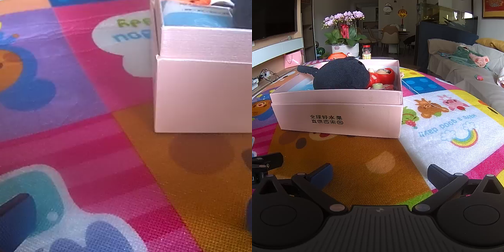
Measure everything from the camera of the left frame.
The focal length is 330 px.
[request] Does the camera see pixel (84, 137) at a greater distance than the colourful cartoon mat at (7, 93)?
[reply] no
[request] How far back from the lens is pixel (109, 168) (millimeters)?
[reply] 187 mm from the camera.
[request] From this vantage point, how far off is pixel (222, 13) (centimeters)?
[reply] Around 23.7 cm.
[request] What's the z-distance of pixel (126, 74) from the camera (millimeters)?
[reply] The depth is 258 mm.
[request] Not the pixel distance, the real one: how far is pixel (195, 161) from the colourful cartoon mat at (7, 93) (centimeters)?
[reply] Roughly 15.1 cm.
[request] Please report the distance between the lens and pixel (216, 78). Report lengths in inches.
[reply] 7.2 in, roughly.
